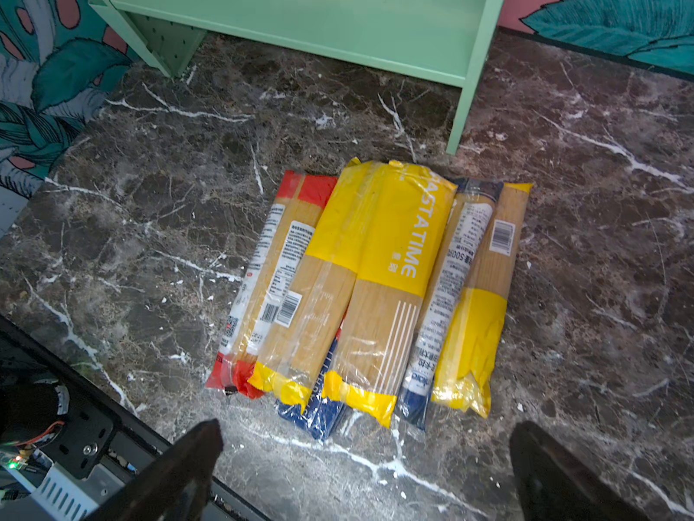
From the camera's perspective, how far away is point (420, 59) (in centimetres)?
30.8

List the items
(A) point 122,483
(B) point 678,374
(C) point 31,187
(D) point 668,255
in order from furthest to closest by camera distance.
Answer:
(C) point 31,187
(A) point 122,483
(D) point 668,255
(B) point 678,374

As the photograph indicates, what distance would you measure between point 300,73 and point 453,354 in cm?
46.8

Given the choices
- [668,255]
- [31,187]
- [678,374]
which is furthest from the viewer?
[31,187]

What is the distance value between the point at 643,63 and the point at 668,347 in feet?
1.27

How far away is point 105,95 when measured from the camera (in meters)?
0.61

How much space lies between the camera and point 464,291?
32.1cm

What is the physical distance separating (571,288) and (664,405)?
141 mm

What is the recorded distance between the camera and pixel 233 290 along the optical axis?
16.16 inches

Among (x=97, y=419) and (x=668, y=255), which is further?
(x=97, y=419)

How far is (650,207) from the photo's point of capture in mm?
345

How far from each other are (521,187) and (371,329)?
249mm

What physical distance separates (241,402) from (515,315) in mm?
349

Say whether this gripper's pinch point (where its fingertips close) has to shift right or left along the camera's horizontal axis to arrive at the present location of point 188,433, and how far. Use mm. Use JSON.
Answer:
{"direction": "left", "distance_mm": 50}

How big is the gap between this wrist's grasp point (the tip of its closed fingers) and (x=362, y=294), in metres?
0.23

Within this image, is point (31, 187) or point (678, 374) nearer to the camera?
point (678, 374)

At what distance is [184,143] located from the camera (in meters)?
0.50

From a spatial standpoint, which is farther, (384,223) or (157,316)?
(157,316)

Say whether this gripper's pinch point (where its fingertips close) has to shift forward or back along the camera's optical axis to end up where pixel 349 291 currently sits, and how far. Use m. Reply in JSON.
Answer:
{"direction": "forward", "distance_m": 0.248}

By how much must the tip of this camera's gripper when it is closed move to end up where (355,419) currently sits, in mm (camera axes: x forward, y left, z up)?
(246, -6, -121)

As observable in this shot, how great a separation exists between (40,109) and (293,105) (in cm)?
43.5

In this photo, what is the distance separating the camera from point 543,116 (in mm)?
403

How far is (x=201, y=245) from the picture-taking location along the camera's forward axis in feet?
1.44

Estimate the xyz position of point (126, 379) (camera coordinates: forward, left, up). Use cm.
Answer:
(40.3, 29.2, -14.8)

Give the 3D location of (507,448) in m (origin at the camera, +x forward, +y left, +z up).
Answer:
(0.303, -0.176, -0.192)

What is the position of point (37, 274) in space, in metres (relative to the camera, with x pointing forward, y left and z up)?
(0.474, 0.469, -0.019)

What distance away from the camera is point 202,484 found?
0.09 m
